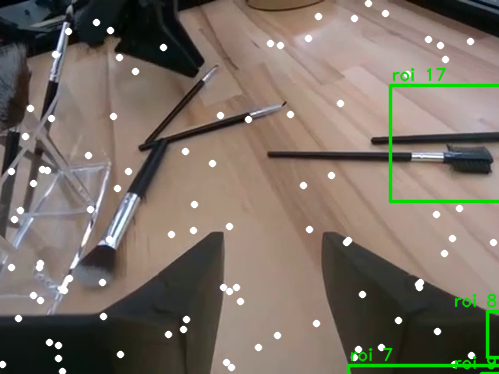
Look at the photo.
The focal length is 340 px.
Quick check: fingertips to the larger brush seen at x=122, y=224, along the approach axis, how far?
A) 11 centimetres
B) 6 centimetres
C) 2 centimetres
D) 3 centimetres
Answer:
A)
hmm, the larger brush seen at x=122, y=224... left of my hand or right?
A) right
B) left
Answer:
B)
